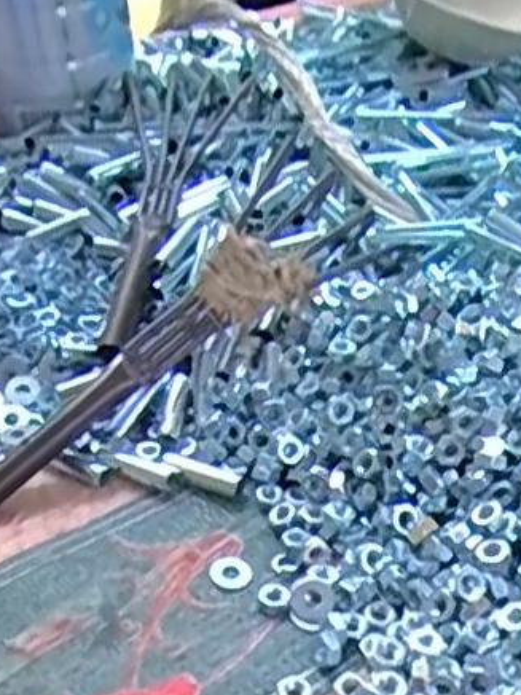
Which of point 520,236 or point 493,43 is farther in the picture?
point 493,43

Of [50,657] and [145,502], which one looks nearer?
[50,657]

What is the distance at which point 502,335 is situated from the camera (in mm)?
445

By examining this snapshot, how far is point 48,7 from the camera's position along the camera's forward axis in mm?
695

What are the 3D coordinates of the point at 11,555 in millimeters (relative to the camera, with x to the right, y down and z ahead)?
(-111, 93, 422)

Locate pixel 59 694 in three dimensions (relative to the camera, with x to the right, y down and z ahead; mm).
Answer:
(-78, 134, 361)

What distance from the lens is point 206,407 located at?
1.610ft

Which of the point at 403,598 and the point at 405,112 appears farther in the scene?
the point at 405,112

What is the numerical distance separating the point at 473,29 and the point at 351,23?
106 mm

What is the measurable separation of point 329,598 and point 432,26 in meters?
0.538

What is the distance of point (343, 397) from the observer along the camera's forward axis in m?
0.466

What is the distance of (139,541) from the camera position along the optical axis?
1.433ft

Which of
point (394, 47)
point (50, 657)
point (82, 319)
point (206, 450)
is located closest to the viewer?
point (50, 657)

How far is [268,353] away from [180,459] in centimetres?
7.4

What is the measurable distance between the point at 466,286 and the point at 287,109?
29.2 cm

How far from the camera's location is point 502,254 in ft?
1.673

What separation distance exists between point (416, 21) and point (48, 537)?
0.542 m

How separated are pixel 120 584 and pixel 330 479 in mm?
110

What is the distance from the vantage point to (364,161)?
658 millimetres

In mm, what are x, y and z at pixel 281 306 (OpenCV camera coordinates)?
(11, -22, 525)

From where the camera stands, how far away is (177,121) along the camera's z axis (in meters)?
0.692

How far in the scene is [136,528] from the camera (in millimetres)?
444

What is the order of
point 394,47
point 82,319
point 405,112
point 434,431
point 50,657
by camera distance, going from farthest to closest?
1. point 394,47
2. point 405,112
3. point 82,319
4. point 434,431
5. point 50,657
